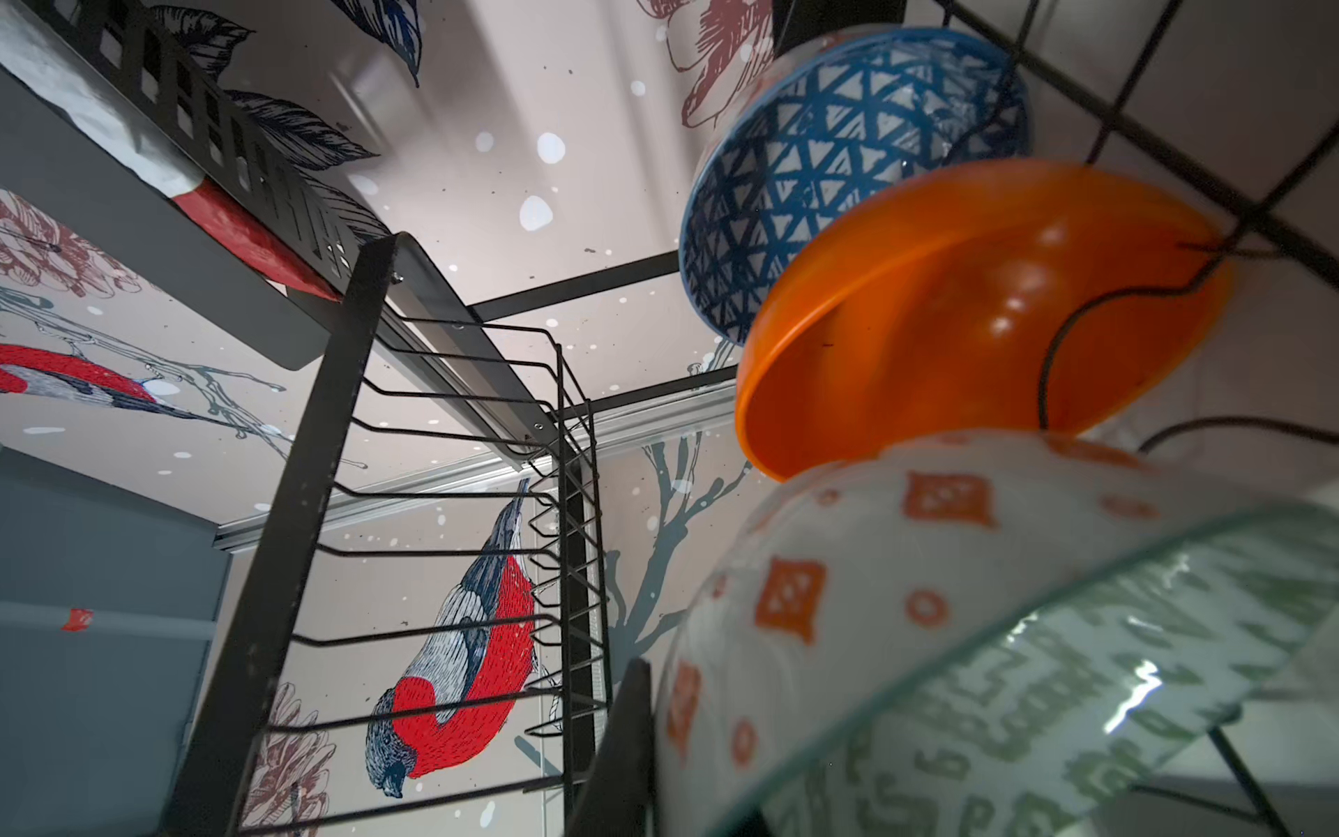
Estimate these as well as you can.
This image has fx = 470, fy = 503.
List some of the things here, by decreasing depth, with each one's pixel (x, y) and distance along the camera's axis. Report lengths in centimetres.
1. black metal dish rack: [365, 286]; 17.8 cm
2. blue patterned bowl: [838, 120]; 15.7 cm

